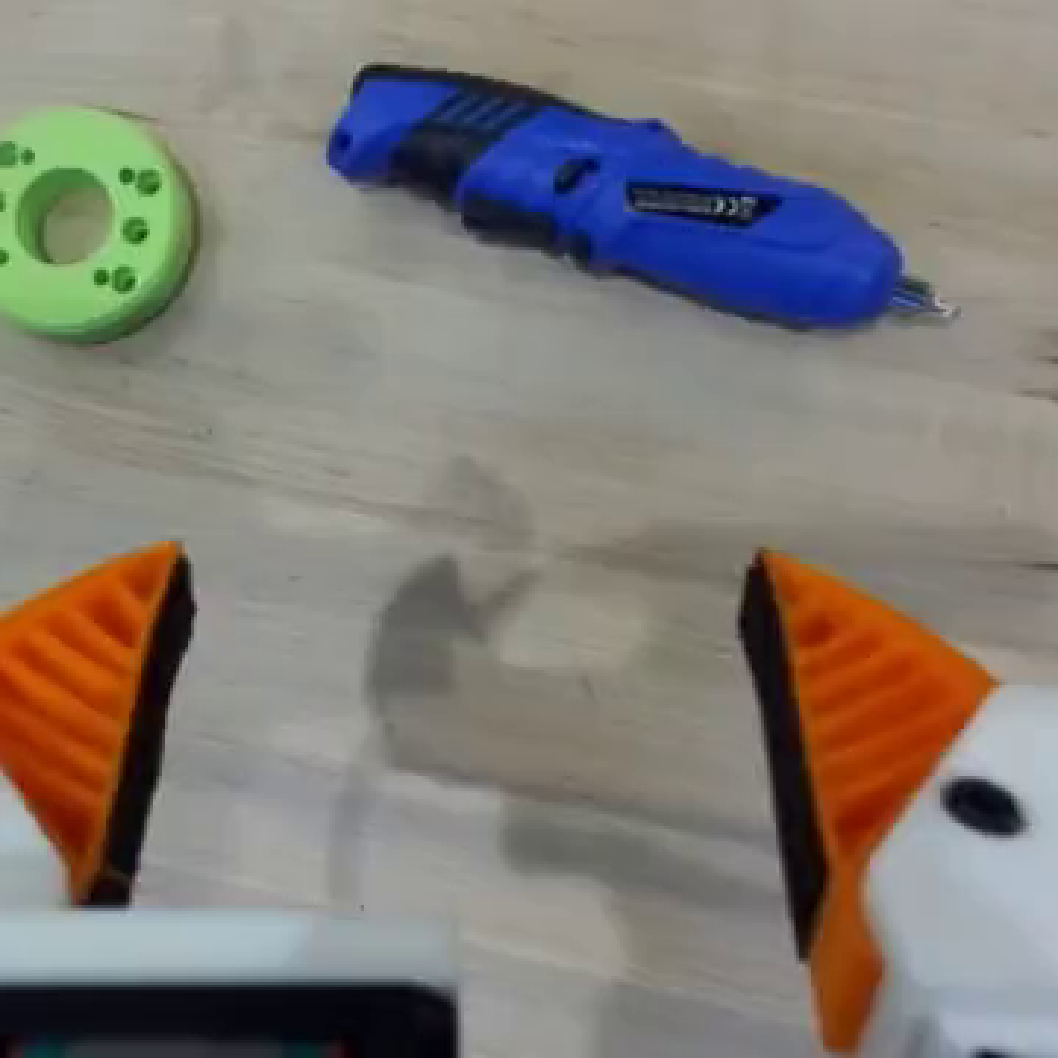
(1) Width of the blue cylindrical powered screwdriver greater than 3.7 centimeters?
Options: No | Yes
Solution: Yes
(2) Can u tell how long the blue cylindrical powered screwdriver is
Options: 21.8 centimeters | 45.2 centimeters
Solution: 21.8 centimeters
